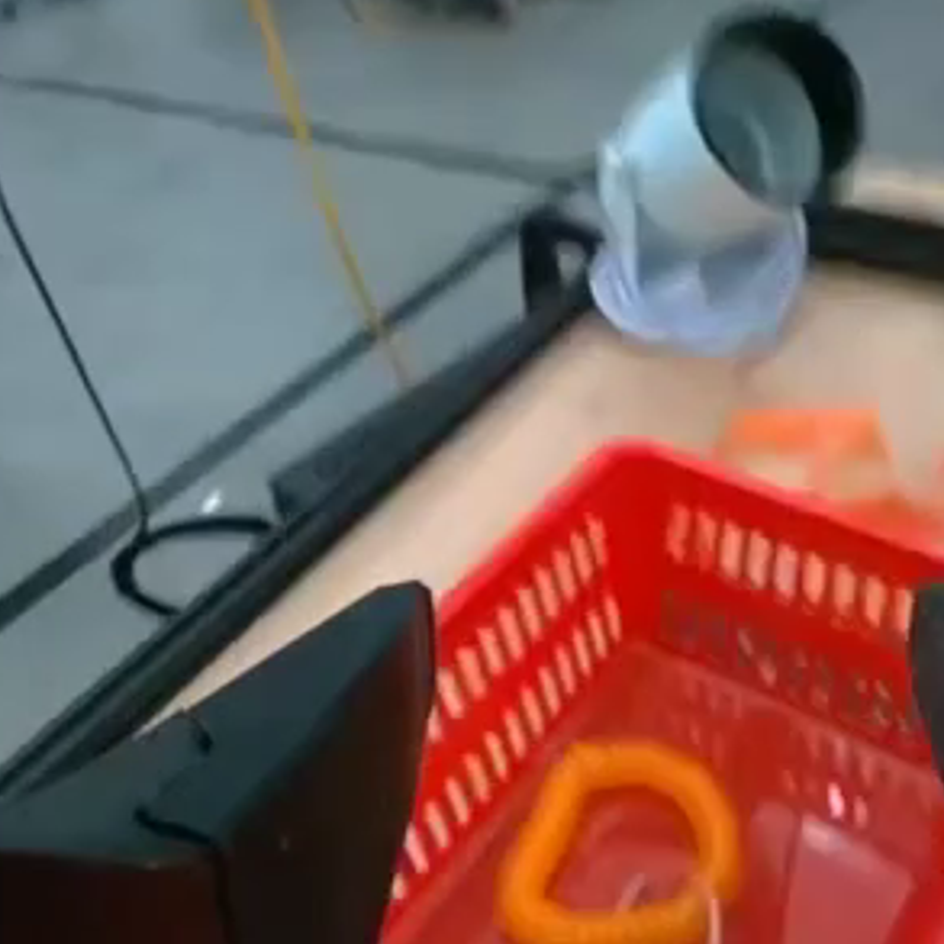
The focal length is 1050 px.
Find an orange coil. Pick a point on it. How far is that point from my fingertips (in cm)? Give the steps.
Where the fingertips would meet: at (675, 614), depth ≈ 11.0 cm
Orange coil: at (639, 935), depth ≈ 21.2 cm
Ahead = object depth - fingertip depth = 21.2 - 11.0 = 10.2 cm
Right of the fingertips ≈ 0.2 cm
Down from the fingertips ≈ 8.4 cm
Total distance = √(ahead² + right² + down²) = √(10.2² + 0.2² + 8.4²) = 13.2 cm
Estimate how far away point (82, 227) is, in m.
2.974
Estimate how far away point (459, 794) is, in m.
0.228
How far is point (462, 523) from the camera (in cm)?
53.0
